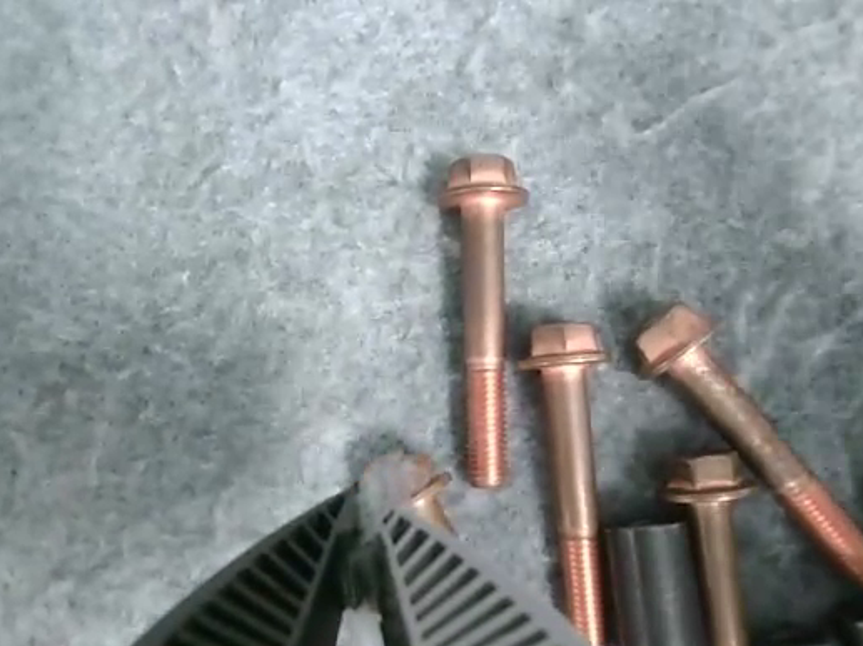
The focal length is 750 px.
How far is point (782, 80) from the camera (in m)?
0.178
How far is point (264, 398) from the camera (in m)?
0.177
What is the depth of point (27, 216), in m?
0.188
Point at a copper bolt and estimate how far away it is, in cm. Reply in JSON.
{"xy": [675, 343], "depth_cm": 16.0}
